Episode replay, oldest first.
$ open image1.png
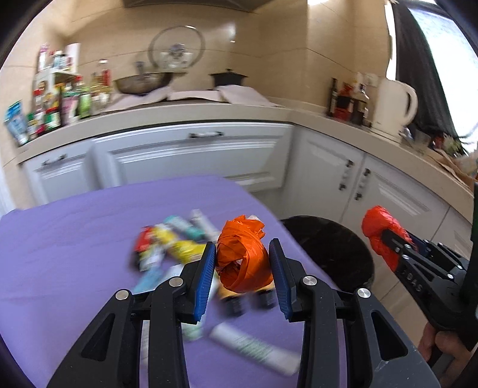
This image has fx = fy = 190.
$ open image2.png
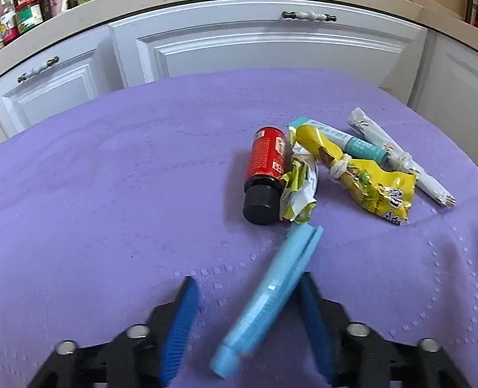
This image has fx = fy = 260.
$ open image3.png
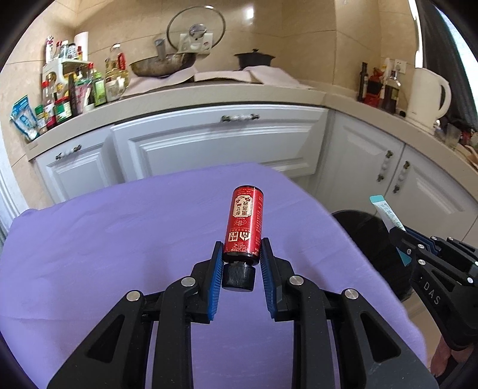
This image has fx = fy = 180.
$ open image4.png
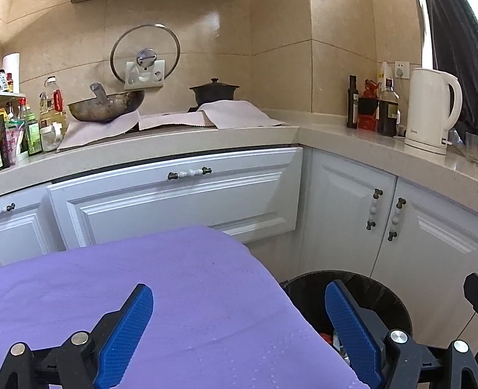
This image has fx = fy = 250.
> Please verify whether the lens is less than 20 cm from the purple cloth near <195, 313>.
nope
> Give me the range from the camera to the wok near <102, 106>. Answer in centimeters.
69.0 cm
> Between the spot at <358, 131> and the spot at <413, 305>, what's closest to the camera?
the spot at <413, 305>
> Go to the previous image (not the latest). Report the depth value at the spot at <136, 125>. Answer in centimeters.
42.1 cm
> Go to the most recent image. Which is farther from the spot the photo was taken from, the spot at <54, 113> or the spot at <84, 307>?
the spot at <54, 113>
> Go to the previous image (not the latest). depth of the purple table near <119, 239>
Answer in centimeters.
22.9 cm
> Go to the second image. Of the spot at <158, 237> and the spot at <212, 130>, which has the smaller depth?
the spot at <158, 237>
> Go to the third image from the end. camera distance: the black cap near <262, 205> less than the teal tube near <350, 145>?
yep
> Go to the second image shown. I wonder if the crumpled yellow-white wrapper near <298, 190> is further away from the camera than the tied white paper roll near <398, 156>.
nope
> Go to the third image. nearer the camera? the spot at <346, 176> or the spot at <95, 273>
the spot at <95, 273>
